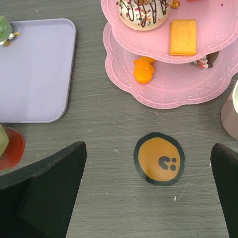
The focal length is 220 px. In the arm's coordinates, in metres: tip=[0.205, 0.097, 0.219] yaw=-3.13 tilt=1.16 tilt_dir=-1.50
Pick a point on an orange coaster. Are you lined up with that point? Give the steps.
Orange coaster: pixel (160, 158)
Spot straight below the gripper: (165, 167)
Error right in the picture ≈ -0.009 m
Error up in the picture ≈ 0.015 m
Picture right, in the arm's axes = (cos(yaw), sin(yaw)) = (cos(-3.13), sin(-3.13)) = (-1.000, -0.012)
Picture up, in the arm's axes = (-sin(yaw), cos(yaw)) = (0.012, -1.000)
Move = error right * picture right + error up * picture up = -0.009 * (-1.000, -0.012) + 0.015 * (0.012, -1.000) = (0.009, -0.015) m
Goal = tip + move = (0.205, 0.097) + (0.009, -0.015) = (0.214, 0.082) m
Length of the move = sqrt(0.009^2 + (-0.015)^2) = 0.017 m
Lined up (within 0.02 m)? 0.017 < 0.02, so yes
